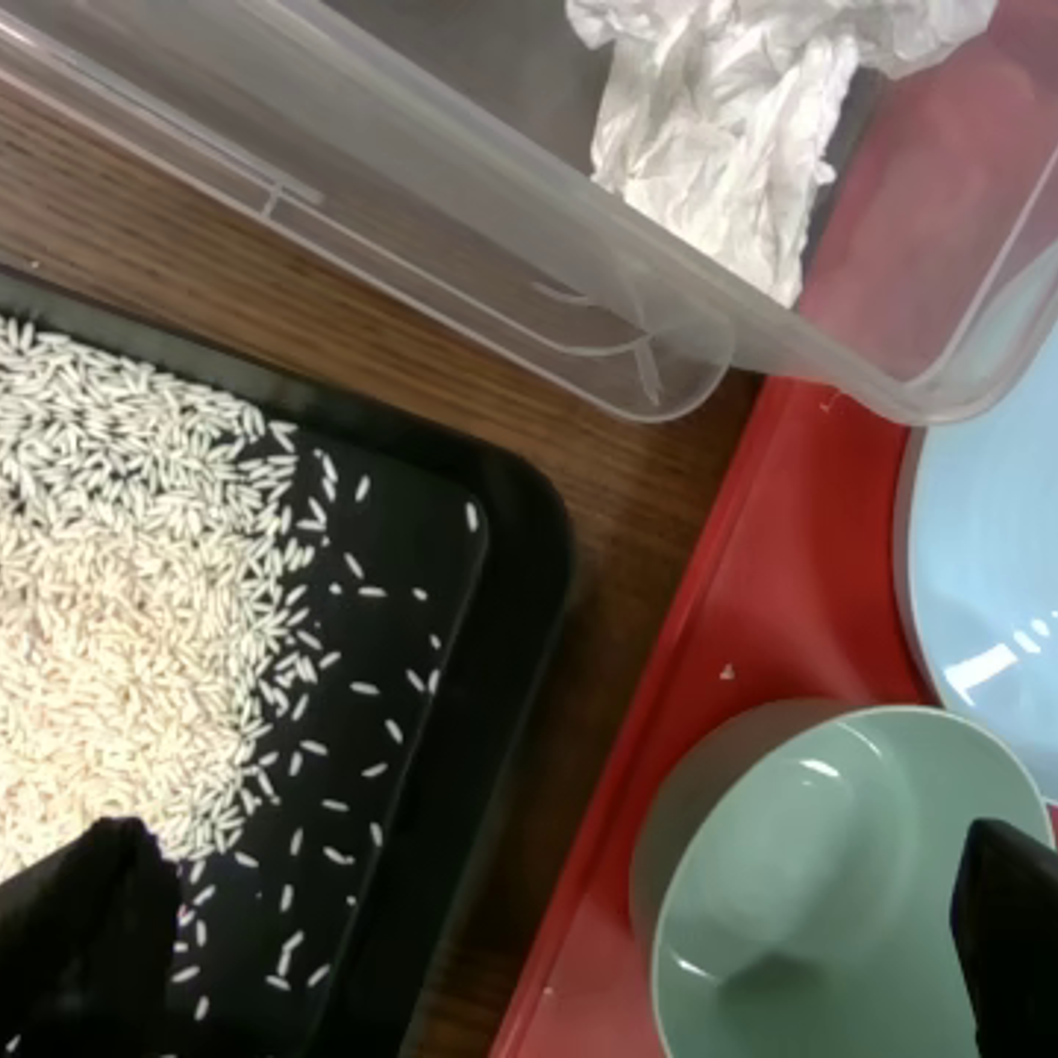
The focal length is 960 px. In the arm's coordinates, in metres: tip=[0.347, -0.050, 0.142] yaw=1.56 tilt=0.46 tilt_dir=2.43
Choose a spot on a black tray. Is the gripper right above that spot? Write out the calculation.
Black tray: pixel (495, 571)
Going straight down, the gripper lands at: (379, 602)
Offset right in the image: about 0.029 m
Offset up in the image: about 0.007 m
Image right, in the arm's axes = (cos(yaw), sin(yaw)) = (cos(1.56), sin(1.56)) = (0.011, 1.000)
Image up, in the arm's axes = (-sin(yaw), cos(yaw)) = (-1.000, 0.011)
Move = offset right * image right + offset up * image up = 0.029 * (0.011, 1.000) + 0.007 * (-1.000, 0.011) = (-0.007, 0.029) m
Goal = tip + move = (0.347, -0.050) + (-0.007, 0.029) = (0.340, -0.021) m
Distance to move = sqrt((-0.007)^2 + 0.029^2) = 0.030 m
Lined up (within 0.02 m)? 0.030 >= 0.02, so no
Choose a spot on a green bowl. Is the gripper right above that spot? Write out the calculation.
Green bowl: pixel (815, 809)
Going straight down, the gripper lands at: (379, 602)
Offset right in the image: about 0.127 m
Offset up in the image: about -0.069 m
Image right, in the arm's axes = (cos(yaw), sin(yaw)) = (cos(1.56), sin(1.56)) = (0.011, 1.000)
Image up, in the arm's axes = (-sin(yaw), cos(yaw)) = (-1.000, 0.011)
Move = offset right * image right + offset up * image up = 0.127 * (0.011, 1.000) + (-0.069) * (-1.000, 0.011) = (0.070, 0.126) m
Goal = tip + move = (0.347, -0.050) + (0.070, 0.126) = (0.417, 0.076) m
Distance to move = sqrt(0.070^2 + 0.126^2) = 0.144 m
Lined up (within 0.02 m)? 0.144 >= 0.02, so no
